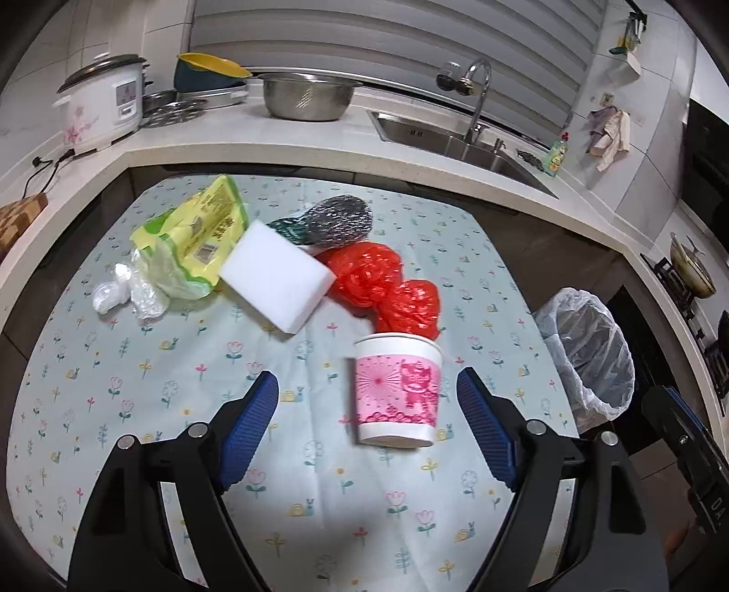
Operator: I'd like the distance from the camera to the white sponge block at [278, 280].
Robot: 24.6 cm
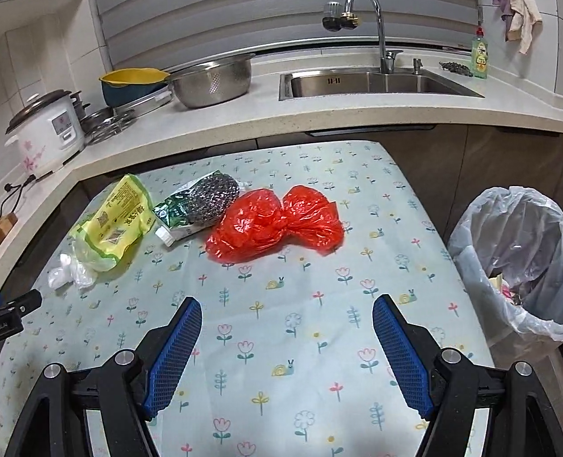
Operator: I'd like the distance from the camera to pixel [493, 343].
Robot: 23.5 cm
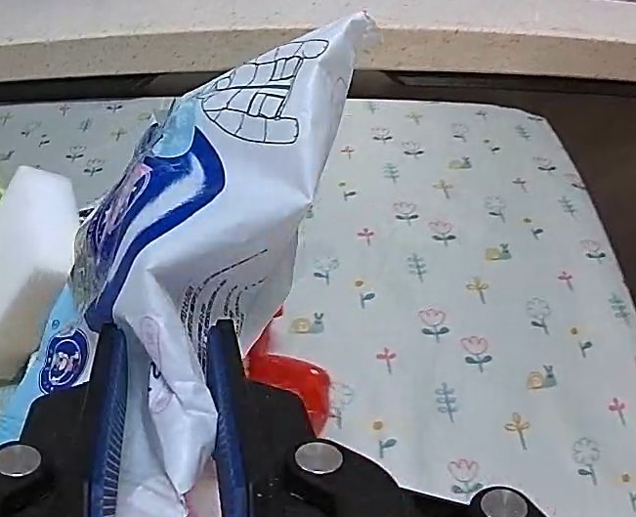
Operator: I'd like the distance from the camera to pixel [280, 254].
Robot: 12.8 cm
